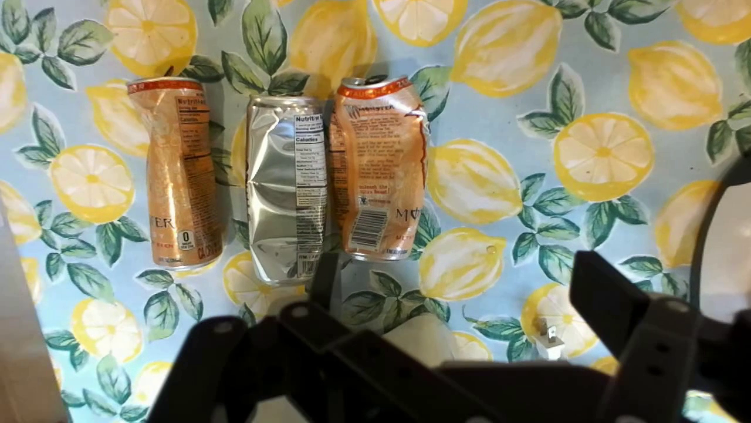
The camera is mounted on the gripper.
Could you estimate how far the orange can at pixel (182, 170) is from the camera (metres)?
0.340 metres
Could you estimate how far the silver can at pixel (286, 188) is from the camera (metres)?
0.346 metres
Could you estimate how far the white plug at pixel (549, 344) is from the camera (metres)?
0.391 metres
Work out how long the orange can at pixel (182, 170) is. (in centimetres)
15.2 centimetres
